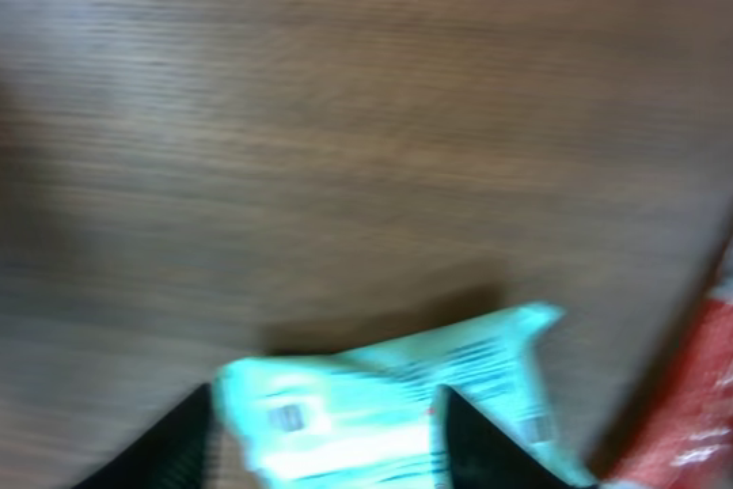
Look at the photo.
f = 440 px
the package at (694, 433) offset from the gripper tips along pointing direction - 5.6 cm
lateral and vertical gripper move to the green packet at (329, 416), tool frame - right by 0.1 cm, then down by 5.5 cm
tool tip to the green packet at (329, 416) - 7.4 cm
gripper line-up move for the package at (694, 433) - right by 14.6 cm, then down by 7.0 cm
